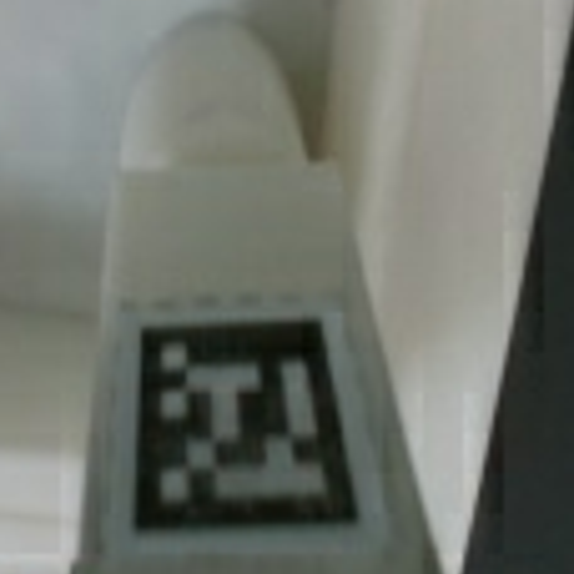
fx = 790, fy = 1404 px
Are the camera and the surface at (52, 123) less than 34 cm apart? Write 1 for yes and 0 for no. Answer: 1
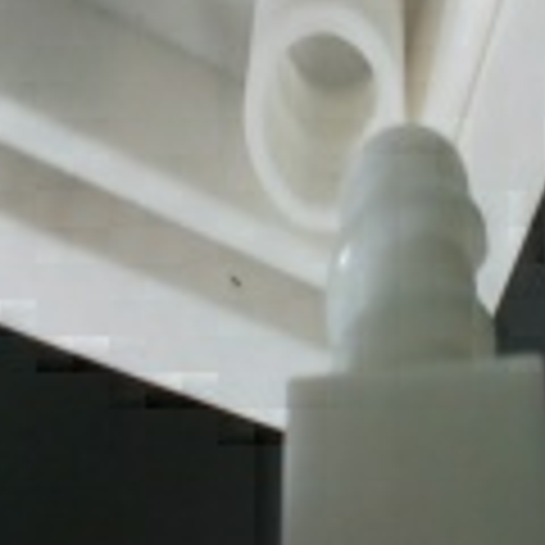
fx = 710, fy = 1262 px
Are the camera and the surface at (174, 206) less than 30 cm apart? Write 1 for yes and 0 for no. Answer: 1
